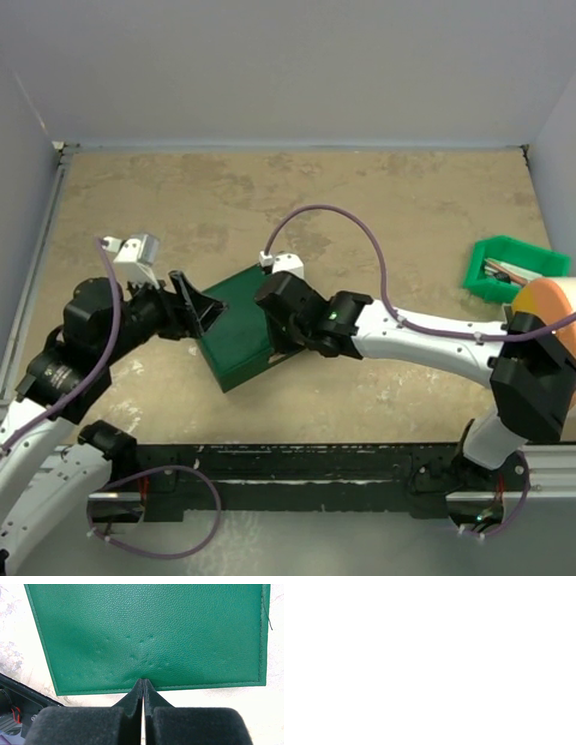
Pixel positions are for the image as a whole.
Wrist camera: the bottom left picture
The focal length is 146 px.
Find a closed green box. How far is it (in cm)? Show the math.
Position in the image: (150, 634)
Endpoints: (41, 639), (267, 639)
Apparent span = 267 - 41 = 226 px
True span ≈ 22.2 cm
Depth = focal length * true span / apparent span = 146 * 22.2 / 226 = 14.3 cm
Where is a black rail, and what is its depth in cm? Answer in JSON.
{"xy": [20, 695], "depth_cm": 29.9}
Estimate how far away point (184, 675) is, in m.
0.140
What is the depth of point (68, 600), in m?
0.143
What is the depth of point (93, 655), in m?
0.153
